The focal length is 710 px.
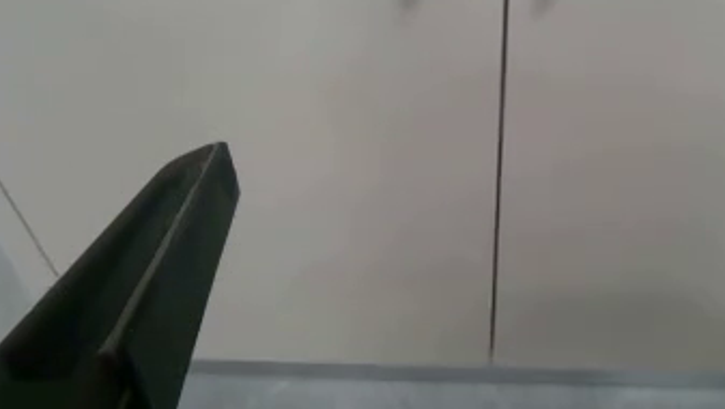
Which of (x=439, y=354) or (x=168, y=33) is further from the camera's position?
(x=439, y=354)

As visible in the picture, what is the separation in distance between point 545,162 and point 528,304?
7.02 inches

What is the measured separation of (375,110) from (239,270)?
0.231m

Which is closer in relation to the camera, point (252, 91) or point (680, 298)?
point (252, 91)

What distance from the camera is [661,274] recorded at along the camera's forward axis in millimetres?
588

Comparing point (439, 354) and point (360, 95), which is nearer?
point (360, 95)

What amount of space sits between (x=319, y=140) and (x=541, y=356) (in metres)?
0.339

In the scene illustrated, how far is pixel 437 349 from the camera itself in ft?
2.325

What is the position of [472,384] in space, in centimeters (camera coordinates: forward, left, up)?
(86.2, -13.6, -22.3)

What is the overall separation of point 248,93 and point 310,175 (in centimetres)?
8.5

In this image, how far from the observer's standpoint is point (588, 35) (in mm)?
433

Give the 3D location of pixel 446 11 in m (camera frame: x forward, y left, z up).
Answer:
(0.435, -0.053, 0.121)

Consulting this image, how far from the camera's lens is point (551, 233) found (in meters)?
0.569

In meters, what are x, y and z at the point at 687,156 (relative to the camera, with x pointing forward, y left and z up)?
(0.491, -0.238, 0.036)

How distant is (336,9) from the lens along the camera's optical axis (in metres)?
0.445

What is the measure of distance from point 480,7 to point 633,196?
0.205 meters

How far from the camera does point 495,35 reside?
44.3 centimetres

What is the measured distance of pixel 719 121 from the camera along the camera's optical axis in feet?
1.526

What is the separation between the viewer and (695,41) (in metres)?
0.424

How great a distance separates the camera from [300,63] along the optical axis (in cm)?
47.9

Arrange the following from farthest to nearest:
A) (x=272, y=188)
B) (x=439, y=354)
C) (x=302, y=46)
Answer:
(x=439, y=354), (x=272, y=188), (x=302, y=46)

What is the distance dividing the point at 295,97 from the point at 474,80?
0.414 feet

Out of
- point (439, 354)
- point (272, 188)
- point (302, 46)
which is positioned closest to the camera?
point (302, 46)
